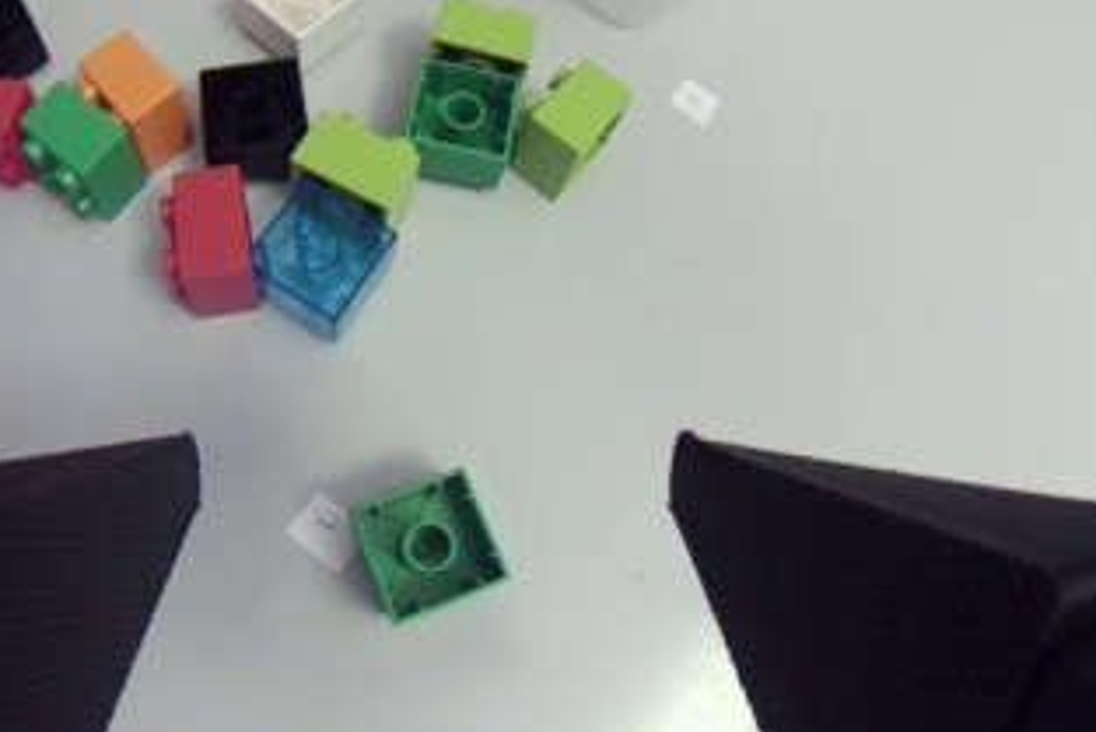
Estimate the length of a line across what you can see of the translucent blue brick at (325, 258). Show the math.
Real size ≈ 3.5 cm
Opposite edges: (270, 222), (369, 288)
Apparent size = √((369 - 270)² + (288 - 222)²) = 119 px
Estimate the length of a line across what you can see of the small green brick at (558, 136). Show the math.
Real size ≈ 4.1 cm
Opposite edges: (528, 179), (604, 74)
Apparent size = √((604 - 528)² + (179 - 74)²) = 130 px
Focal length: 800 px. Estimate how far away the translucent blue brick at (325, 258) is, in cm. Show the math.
Depth = focal length × real size / apparent size = 800 × 3.5 / 119 = 23.5 cm
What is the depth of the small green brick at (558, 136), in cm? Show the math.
Depth = focal length × real size / apparent size = 800 × 4.1 / 130 = 25.2 cm
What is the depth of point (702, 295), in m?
0.249
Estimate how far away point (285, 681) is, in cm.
18.8
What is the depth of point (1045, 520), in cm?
4.8
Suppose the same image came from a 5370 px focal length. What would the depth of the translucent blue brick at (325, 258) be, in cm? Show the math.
Depth = focal length × real size / apparent size = 5370 × 3.5 / 119 = 157.9 cm
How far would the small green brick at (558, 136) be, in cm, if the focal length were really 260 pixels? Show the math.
Depth = focal length × real size / apparent size = 260 × 4.1 / 130 = 8.2 cm
